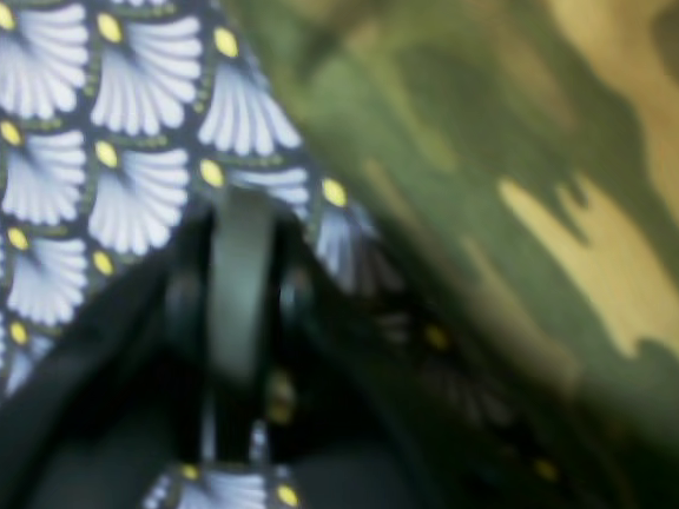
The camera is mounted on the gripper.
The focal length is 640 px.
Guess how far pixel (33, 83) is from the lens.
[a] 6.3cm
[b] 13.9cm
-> b
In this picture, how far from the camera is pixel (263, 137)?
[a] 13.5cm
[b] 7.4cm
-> a
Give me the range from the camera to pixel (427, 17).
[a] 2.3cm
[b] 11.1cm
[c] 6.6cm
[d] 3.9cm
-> b
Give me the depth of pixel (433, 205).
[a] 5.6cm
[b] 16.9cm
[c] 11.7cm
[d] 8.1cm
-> c
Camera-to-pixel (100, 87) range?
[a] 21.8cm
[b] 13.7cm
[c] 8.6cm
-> b
